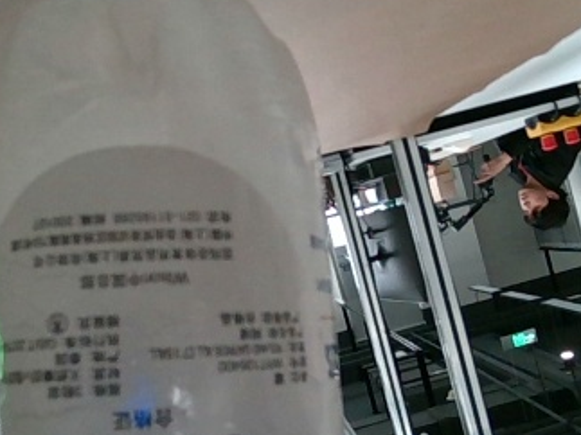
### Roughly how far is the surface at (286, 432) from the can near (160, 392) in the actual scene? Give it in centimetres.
2.3cm

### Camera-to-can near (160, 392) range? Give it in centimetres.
10.7cm

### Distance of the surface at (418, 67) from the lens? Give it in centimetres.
65.9cm

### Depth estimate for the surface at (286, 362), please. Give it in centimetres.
11.8cm

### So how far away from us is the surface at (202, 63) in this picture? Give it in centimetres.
12.2cm

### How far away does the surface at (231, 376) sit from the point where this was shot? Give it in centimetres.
11.1cm

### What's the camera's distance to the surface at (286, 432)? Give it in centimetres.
11.4cm

